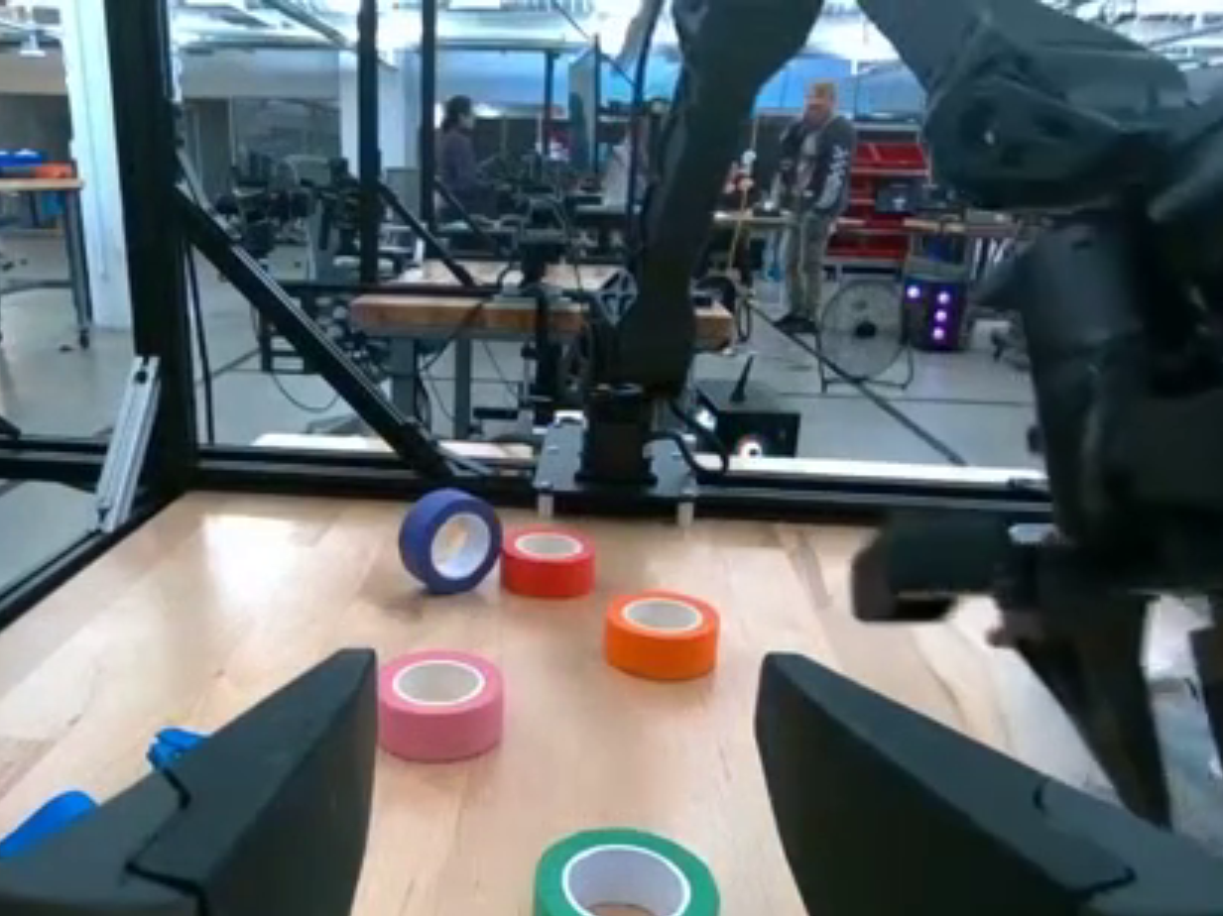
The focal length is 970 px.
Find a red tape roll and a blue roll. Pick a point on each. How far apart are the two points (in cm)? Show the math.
Red tape roll: pixel (549, 566), depth ≈ 59.6 cm
Blue roll: pixel (450, 566), depth ≈ 59.9 cm
Gap in the image plane ≈ 6.0 cm
Depth gap = 59.9 - 59.6 = 0.3 cm
Total distance = sqrt(gap in the image plane^2 + depth gap^2) = sqrt(6.0^2 + 0.3^2) = 6.0 cm
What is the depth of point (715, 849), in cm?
38.0
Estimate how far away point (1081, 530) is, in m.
0.303
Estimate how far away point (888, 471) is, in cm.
79.1
